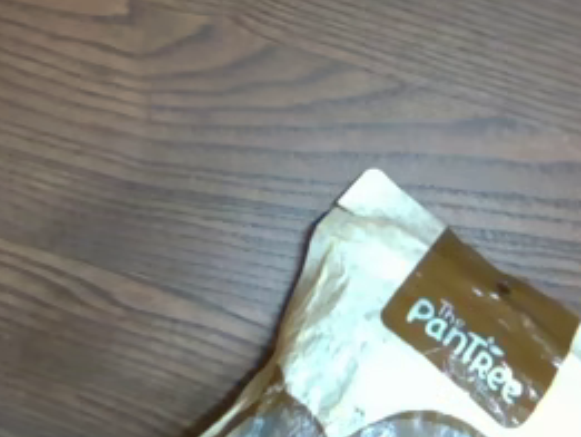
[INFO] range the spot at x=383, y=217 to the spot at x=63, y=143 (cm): 15
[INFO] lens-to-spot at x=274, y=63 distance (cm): 34
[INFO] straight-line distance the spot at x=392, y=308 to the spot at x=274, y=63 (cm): 13
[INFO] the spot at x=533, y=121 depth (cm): 35
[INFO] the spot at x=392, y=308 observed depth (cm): 30
